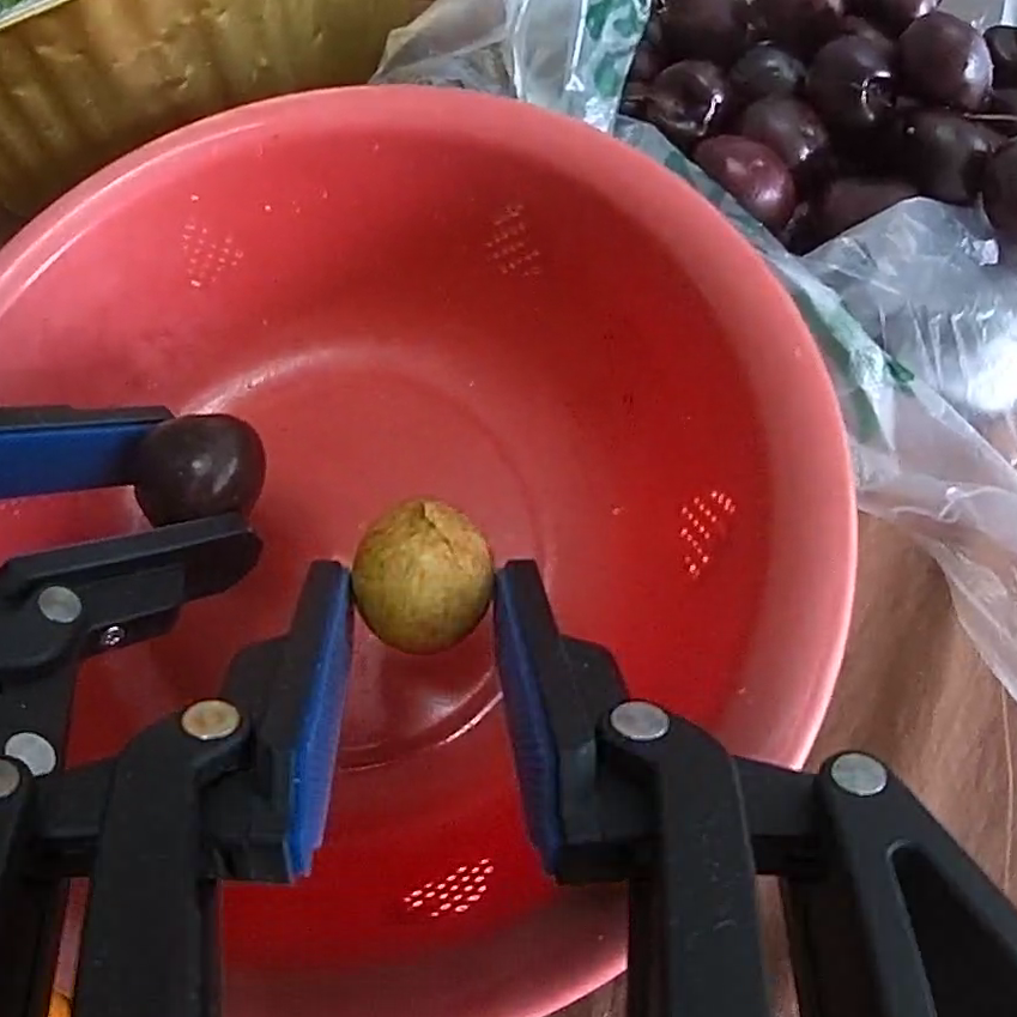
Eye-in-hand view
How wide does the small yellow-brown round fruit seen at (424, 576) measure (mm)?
About 24 millimetres.
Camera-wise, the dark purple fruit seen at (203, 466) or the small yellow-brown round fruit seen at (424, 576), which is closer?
It looks like the small yellow-brown round fruit is nearer.
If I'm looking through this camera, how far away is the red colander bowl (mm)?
That's 181 millimetres.
